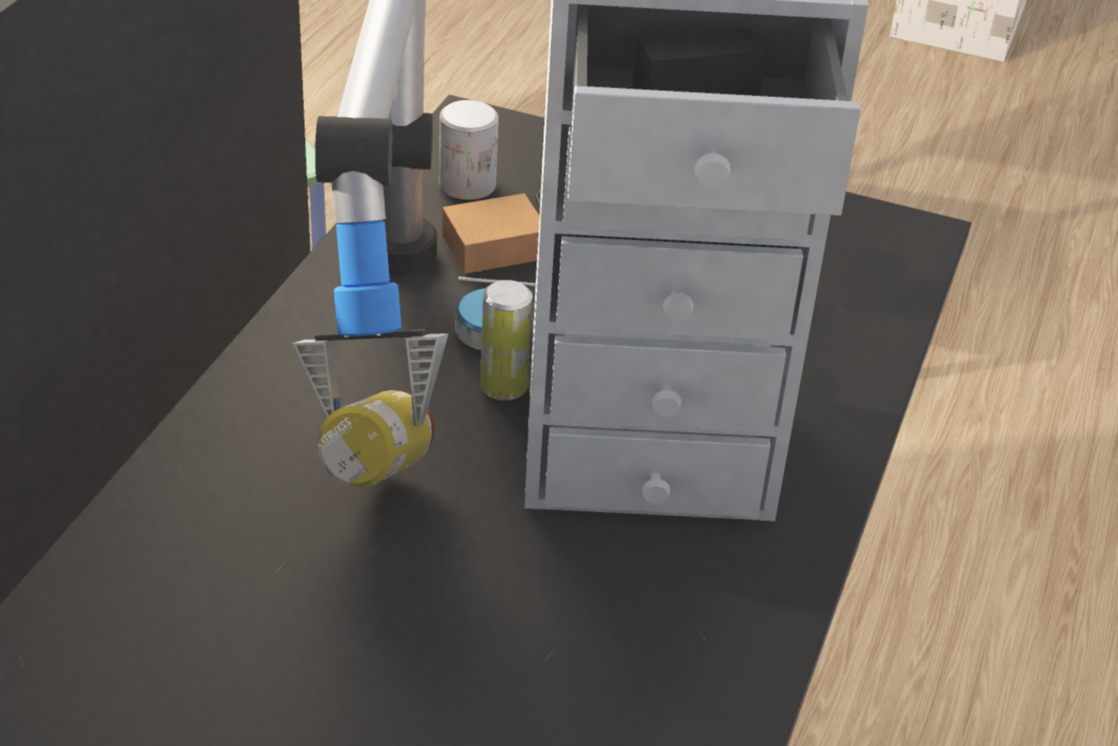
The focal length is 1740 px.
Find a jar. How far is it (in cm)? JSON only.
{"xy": [373, 439], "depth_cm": 169.9}
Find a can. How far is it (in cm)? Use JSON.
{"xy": [506, 340], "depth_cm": 187.9}
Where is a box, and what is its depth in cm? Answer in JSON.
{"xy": [492, 232], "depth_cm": 211.7}
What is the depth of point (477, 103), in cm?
222.2
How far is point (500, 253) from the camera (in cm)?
212.1
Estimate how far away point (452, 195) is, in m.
2.241
